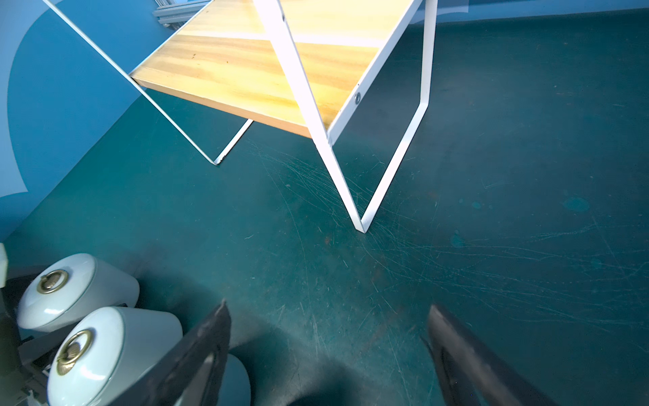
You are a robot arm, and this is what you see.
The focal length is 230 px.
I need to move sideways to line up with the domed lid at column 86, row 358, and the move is 20.1 centimetres to the left.
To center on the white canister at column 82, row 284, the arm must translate left.
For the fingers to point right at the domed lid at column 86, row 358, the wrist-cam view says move down.
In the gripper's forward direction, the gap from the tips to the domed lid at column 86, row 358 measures 5.0 centimetres.
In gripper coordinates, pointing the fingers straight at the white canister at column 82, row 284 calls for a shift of 26.8 centimetres to the left and 10.7 centimetres down.
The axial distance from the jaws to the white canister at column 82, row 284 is 11.9 centimetres.
